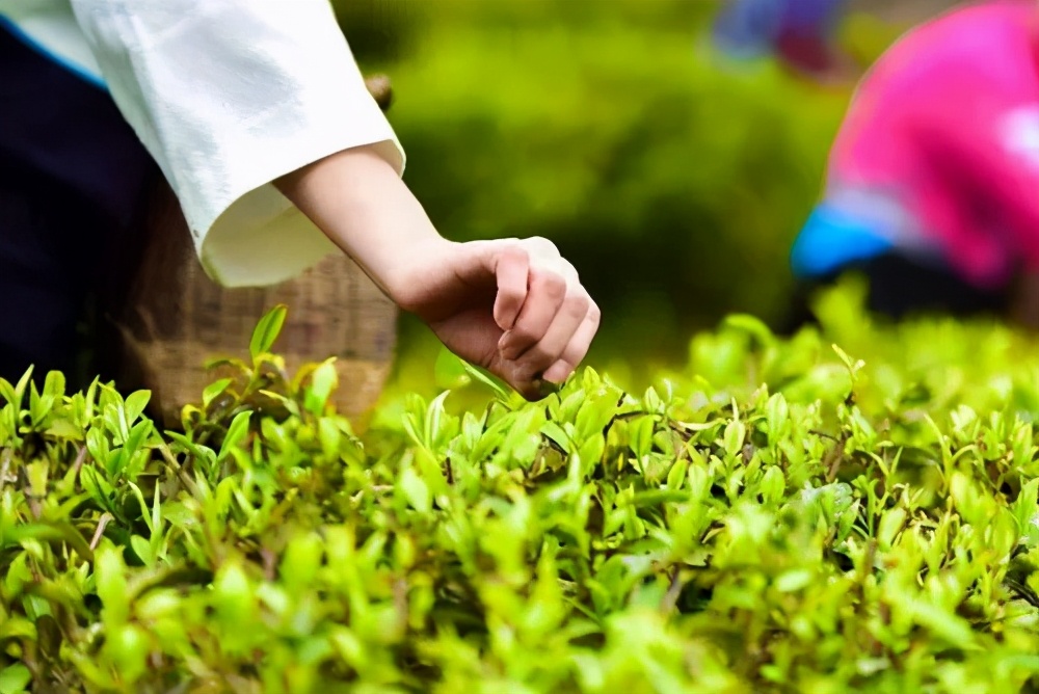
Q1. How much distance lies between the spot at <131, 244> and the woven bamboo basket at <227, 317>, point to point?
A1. 8.7 centimetres

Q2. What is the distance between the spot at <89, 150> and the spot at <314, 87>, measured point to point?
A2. 27.0 centimetres

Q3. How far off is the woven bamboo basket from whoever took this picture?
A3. 117.2 centimetres

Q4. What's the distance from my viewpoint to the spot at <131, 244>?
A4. 116.6 centimetres

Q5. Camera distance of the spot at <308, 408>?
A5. 88.9 centimetres

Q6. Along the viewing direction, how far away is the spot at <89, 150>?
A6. 111.3 centimetres

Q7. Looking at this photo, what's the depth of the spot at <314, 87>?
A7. 91.5 centimetres

